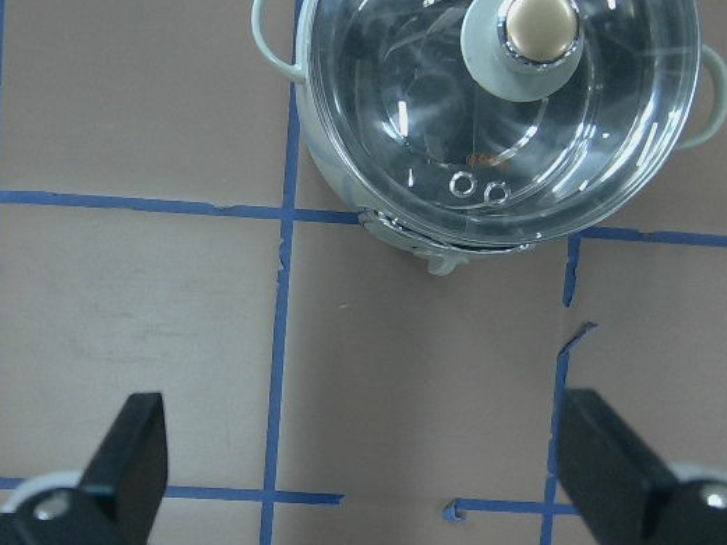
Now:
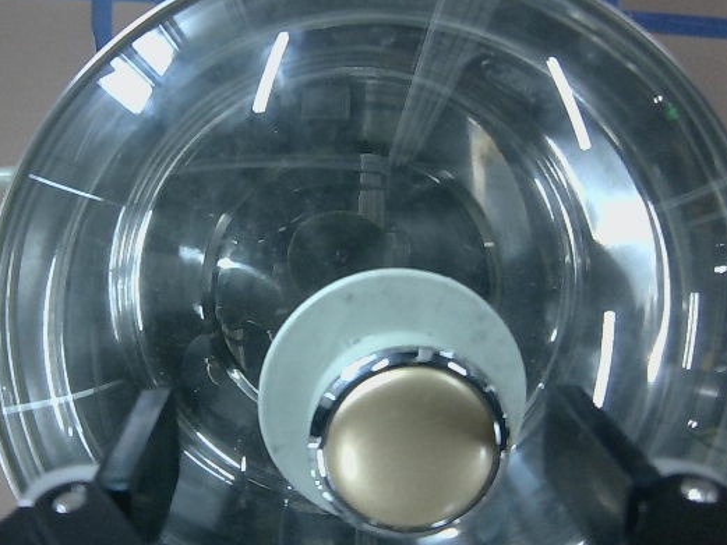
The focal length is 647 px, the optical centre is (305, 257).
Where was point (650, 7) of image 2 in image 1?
out of view
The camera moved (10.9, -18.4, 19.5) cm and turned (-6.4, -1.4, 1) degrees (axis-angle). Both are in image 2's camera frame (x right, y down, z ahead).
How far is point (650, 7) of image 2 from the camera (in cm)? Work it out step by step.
In image 1: out of view, so can't triangulate
Estimated depth ~ 31.4 cm
